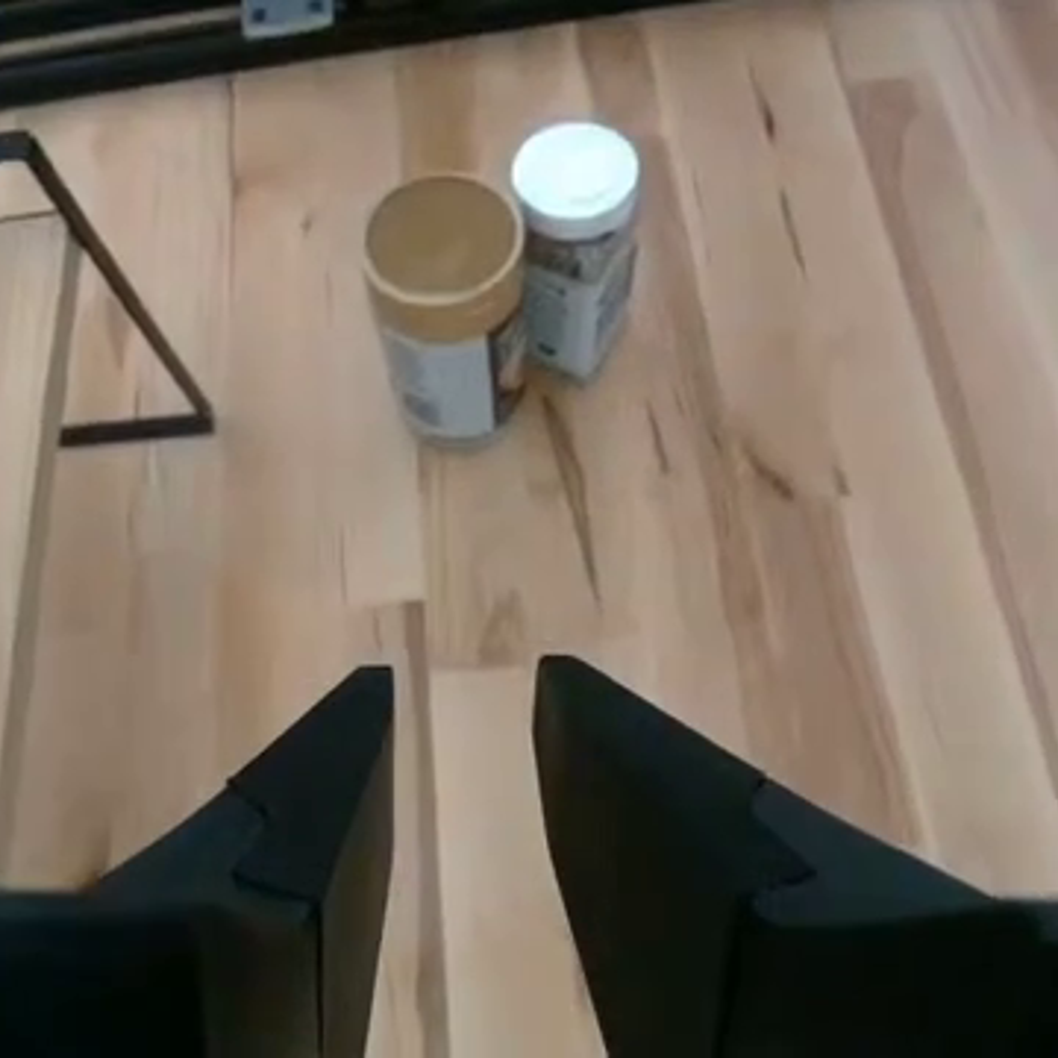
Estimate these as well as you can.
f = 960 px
The tan-lidded jar seen at (445, 239) measures 51 millimeters across.
The true length of the tan-lidded jar seen at (445, 239), not its pixel size, is 109 millimeters.
